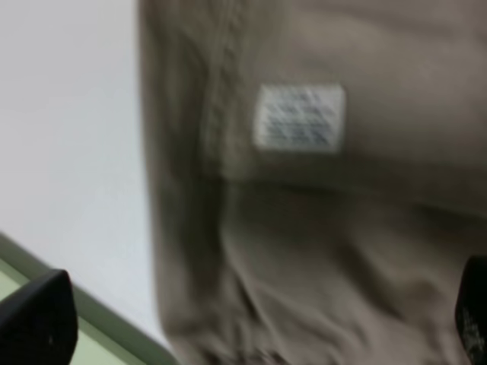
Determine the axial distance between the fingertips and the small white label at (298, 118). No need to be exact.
6 cm
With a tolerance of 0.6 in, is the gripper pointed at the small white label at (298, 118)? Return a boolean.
false
